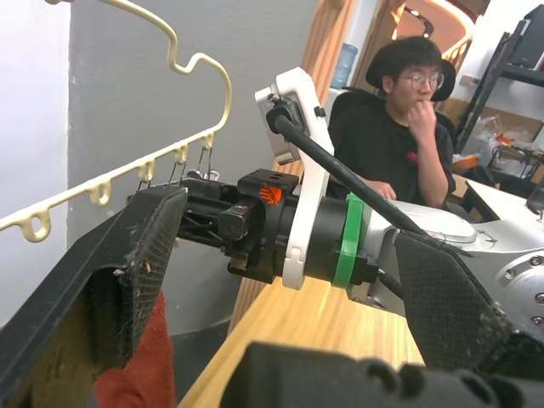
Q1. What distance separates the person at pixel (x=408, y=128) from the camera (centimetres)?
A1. Somewhere near 100 centimetres.

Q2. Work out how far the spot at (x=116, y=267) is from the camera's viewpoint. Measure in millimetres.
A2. Looks like 60 millimetres.

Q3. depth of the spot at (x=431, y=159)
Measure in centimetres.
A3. I'd say 97 centimetres.

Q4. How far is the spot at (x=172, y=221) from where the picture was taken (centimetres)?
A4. 8 centimetres or so.

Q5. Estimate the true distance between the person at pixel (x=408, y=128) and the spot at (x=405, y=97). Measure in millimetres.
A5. Close to 92 millimetres.

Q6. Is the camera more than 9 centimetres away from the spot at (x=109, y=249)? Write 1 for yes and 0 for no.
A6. 0

